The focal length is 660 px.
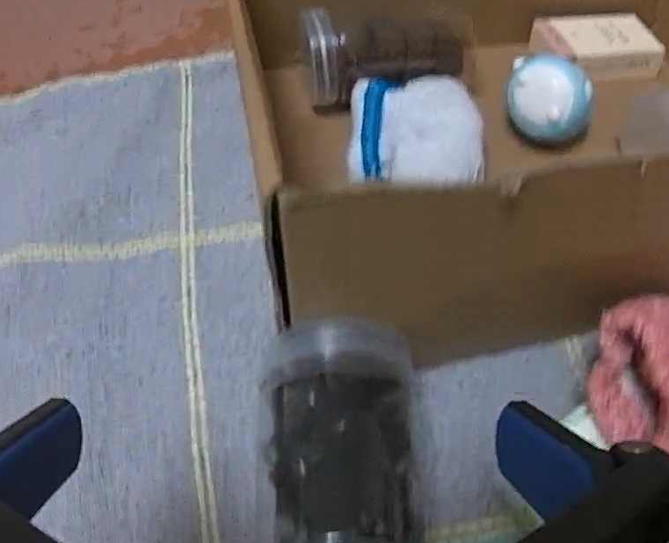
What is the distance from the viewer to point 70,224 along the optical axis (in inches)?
11.99

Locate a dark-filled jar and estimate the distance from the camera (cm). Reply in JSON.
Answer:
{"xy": [383, 53], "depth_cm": 33.0}

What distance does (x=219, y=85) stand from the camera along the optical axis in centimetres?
37.3

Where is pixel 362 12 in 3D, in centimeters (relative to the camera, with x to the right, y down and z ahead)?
(1.8, -14.8, 35.5)

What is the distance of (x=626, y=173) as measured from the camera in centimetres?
17.3

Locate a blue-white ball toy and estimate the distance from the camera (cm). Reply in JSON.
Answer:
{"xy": [548, 98], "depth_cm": 30.4}

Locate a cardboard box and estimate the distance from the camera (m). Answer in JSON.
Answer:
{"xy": [560, 240], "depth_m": 0.192}

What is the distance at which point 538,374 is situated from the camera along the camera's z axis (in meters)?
0.252

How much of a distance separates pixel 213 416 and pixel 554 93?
0.219 meters

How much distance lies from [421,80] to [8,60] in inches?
11.85

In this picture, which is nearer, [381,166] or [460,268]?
[460,268]

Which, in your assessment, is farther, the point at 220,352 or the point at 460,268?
the point at 220,352

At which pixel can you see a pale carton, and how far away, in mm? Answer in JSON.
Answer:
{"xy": [600, 46], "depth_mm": 356}

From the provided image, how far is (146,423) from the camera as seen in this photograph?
24.1 centimetres

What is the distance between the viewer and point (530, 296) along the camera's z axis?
8.50 inches

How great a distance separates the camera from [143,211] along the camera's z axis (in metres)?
0.310

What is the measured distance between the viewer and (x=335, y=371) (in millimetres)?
202

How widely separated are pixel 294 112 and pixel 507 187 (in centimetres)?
20.5

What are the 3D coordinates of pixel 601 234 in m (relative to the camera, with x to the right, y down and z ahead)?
(0.084, -0.011, 0.194)

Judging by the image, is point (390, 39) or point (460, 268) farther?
point (390, 39)

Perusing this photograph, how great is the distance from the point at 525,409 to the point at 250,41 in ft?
0.523
